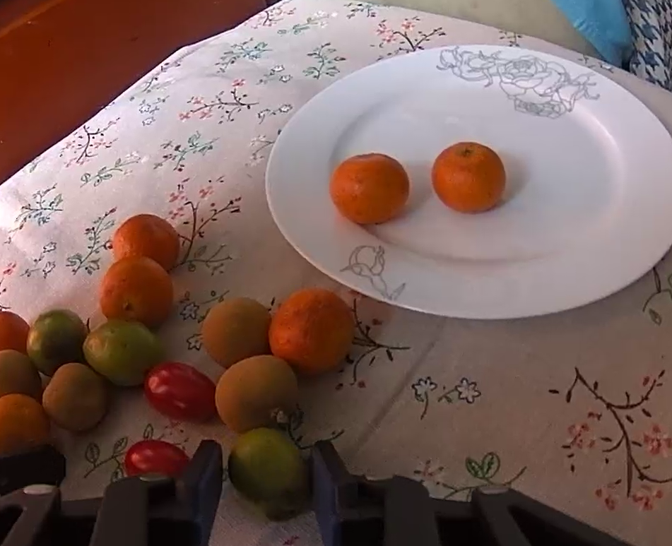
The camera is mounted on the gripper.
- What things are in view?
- Orange, green, brown and red fruits, a white plate, a floral cloth and a dark gripper are in view.
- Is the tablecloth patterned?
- Yes, with flowers.
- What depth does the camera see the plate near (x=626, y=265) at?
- 17.8 cm from the camera.
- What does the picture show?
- A gripper is at a green fruit on a floral tablecloth, with other fruit nearby and two orange fruits on a white plate.
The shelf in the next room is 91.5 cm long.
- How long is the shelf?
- The shelf is 91.5 cm long.
